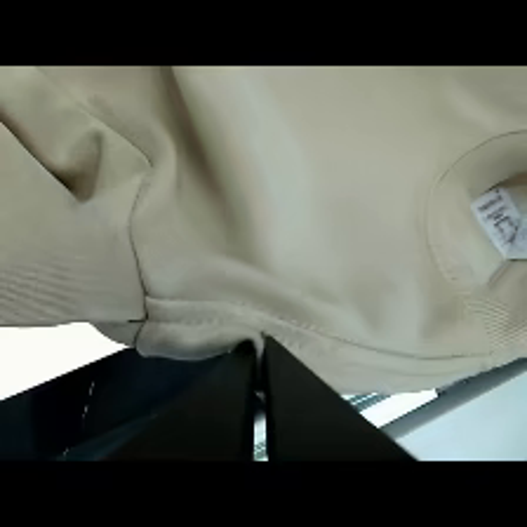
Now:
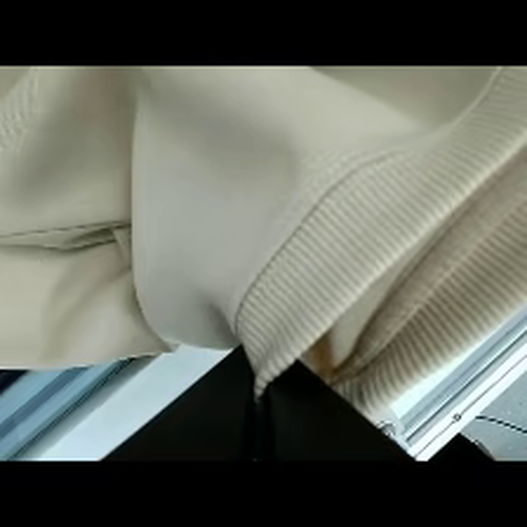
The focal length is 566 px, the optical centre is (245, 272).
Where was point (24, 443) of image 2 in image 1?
out of view
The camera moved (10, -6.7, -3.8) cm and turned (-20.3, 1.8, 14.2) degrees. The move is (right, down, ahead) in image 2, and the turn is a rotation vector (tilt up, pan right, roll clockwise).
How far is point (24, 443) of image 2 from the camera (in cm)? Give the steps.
Match in image 1: out of view, so can't triangulate
Estimated depth ≈ 34.7 cm
